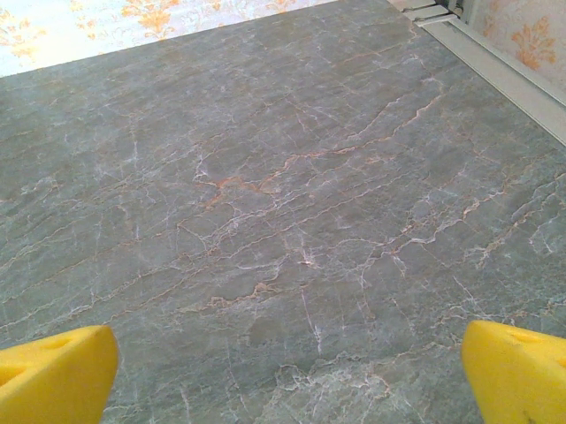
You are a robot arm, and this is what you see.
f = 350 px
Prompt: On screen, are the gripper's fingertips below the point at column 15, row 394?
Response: No

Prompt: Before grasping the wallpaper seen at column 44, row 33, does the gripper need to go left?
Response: Yes

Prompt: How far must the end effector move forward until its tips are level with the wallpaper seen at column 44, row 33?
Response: Roughly 34.5 cm

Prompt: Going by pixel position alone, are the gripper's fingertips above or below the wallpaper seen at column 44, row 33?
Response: Below

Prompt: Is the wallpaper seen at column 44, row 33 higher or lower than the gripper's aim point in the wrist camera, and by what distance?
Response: Up: 8.2 cm

